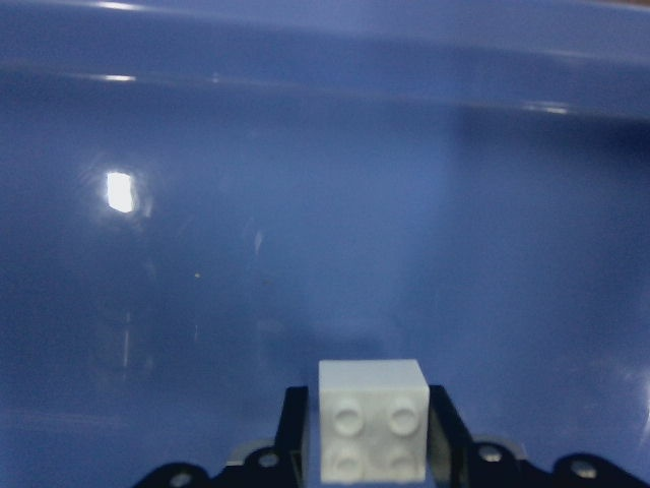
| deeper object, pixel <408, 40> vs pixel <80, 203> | Pixel <80, 203>. |
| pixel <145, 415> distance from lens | 16.4 cm. |
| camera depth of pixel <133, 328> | 15.7 cm. |
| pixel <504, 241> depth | 16.0 cm. |
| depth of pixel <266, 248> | 15.5 cm. |
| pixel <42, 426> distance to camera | 16.2 cm. |
